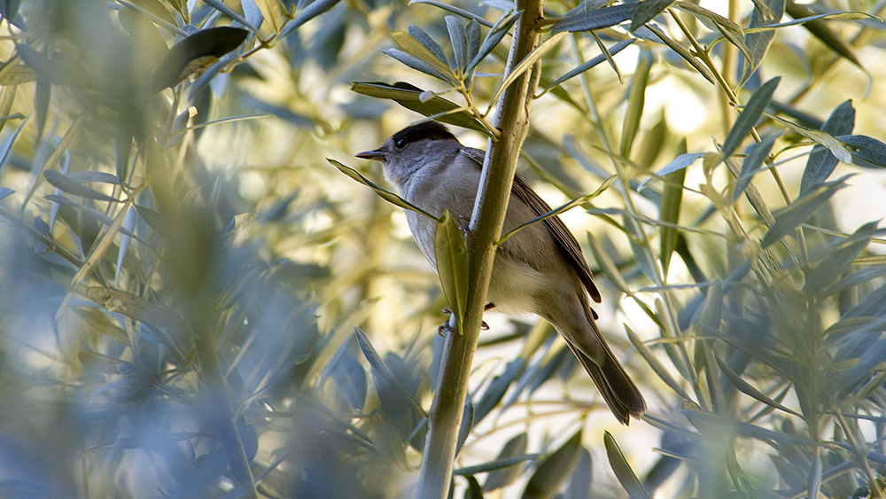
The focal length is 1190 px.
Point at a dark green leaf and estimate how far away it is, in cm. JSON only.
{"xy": [418, 106], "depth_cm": 42.0}
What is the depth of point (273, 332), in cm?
41.0
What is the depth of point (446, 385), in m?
0.42
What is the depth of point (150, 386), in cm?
40.2
